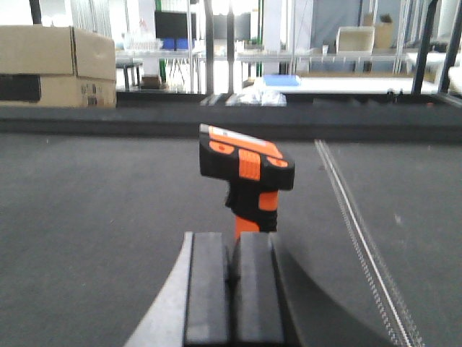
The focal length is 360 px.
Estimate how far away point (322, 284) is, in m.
0.415
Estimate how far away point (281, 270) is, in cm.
9.1
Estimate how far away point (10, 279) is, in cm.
43.0
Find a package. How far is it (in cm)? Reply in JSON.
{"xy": [52, 66], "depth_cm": 100.0}
